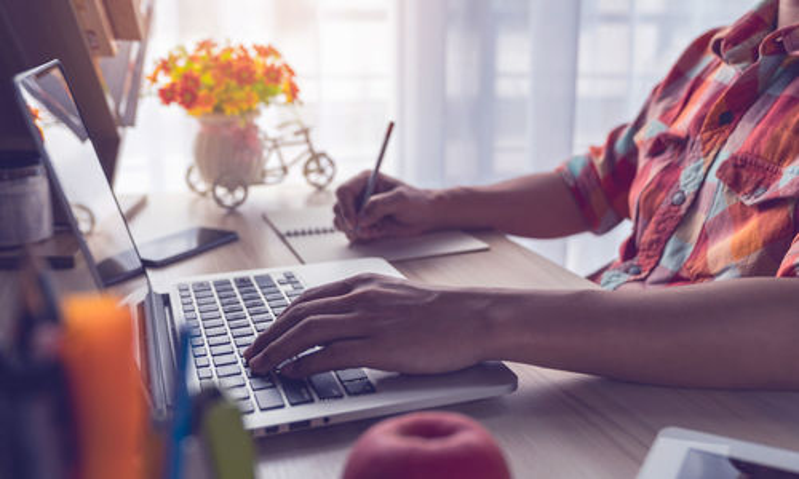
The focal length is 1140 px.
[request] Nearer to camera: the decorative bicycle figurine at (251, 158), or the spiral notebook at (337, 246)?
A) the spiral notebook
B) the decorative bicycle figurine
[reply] A) the spiral notebook
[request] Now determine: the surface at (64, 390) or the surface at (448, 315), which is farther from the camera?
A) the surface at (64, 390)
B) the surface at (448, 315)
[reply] B) the surface at (448, 315)
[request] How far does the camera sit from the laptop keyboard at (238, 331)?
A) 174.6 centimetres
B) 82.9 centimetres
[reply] B) 82.9 centimetres
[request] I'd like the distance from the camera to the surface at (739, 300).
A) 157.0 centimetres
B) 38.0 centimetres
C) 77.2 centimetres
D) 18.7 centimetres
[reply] C) 77.2 centimetres
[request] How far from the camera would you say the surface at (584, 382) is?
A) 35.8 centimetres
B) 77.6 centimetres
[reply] B) 77.6 centimetres
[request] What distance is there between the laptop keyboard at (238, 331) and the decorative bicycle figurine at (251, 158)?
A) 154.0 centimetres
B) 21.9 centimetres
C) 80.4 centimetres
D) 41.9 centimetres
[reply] D) 41.9 centimetres
